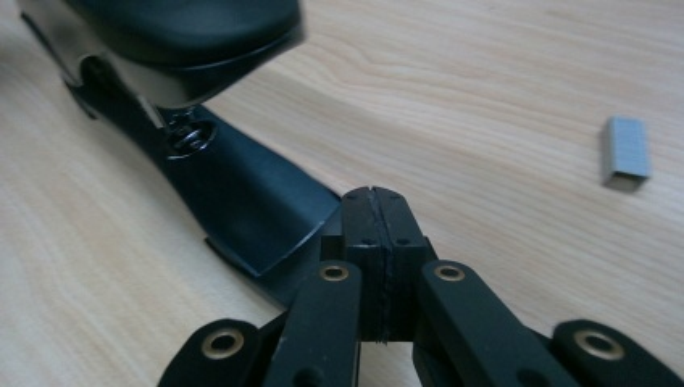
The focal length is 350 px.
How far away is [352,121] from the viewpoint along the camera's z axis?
0.19 metres

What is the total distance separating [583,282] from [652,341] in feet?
0.08

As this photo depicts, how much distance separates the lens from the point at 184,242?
0.15 metres

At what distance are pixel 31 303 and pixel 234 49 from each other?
0.482ft

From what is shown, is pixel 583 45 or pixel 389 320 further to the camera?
pixel 583 45

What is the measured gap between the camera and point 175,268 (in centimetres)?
14.5

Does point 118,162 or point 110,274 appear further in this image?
point 118,162

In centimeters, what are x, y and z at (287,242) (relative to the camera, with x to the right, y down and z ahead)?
(-1.8, 1.7, 11.8)

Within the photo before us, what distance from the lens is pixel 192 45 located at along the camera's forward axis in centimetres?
6.7

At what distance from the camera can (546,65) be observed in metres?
0.20

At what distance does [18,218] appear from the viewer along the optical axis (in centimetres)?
17.0

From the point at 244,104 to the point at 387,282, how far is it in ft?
0.54

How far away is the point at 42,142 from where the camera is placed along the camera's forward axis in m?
0.20

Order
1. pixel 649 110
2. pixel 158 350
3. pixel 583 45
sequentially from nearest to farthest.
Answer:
pixel 158 350 → pixel 649 110 → pixel 583 45

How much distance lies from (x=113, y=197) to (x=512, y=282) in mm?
183

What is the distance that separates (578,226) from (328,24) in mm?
205

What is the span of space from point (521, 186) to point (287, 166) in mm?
103

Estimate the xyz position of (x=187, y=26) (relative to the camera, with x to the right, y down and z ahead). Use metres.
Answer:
(-0.029, -0.032, 0.066)

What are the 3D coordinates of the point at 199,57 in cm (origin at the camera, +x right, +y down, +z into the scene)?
(-2.8, -2.6, 6.8)

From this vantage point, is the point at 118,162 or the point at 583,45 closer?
the point at 118,162

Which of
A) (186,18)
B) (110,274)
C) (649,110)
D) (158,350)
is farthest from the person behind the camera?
(649,110)

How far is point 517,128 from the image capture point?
0.17m

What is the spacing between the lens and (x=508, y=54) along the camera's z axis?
0.694 feet
